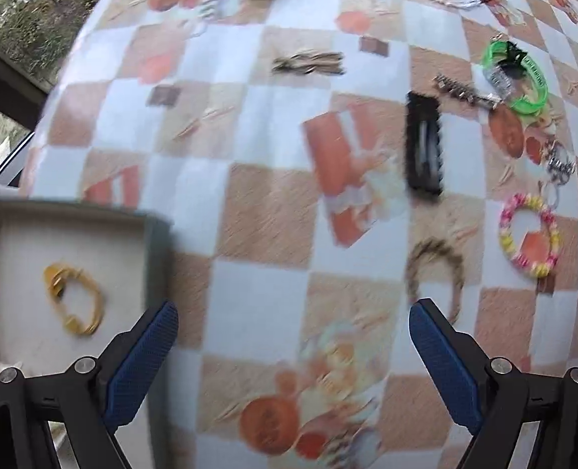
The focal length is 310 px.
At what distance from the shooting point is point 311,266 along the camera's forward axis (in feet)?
0.652

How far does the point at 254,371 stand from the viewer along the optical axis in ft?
0.630

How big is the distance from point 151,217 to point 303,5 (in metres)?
0.226

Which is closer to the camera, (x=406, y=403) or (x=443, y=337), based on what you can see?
(x=443, y=337)

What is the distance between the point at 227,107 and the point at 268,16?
10.2cm

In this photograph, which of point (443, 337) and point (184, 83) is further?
point (184, 83)

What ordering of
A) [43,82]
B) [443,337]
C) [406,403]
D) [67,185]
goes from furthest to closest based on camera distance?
1. [43,82]
2. [67,185]
3. [406,403]
4. [443,337]

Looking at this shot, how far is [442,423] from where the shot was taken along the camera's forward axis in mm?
182

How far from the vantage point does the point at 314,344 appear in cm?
19.3

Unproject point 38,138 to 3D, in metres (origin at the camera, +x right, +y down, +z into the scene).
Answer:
(-0.242, -0.087, 0.212)

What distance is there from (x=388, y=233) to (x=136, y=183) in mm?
183

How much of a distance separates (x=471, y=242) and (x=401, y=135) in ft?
0.310

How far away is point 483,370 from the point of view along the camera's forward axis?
0.216ft

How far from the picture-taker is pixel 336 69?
21.4 centimetres

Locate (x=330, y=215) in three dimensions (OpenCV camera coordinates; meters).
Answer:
(0.027, -0.012, 0.202)

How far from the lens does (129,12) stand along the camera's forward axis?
0.738ft

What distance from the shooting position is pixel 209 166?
0.207 meters

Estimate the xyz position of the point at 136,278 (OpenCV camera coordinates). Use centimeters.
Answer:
(-10.6, 3.1, 19.4)

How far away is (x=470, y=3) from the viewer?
22.2 cm

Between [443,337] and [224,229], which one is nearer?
[443,337]

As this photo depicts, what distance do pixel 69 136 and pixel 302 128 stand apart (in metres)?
0.204

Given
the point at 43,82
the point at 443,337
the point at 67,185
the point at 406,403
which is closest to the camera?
the point at 443,337

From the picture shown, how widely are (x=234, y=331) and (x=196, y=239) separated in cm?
6.6
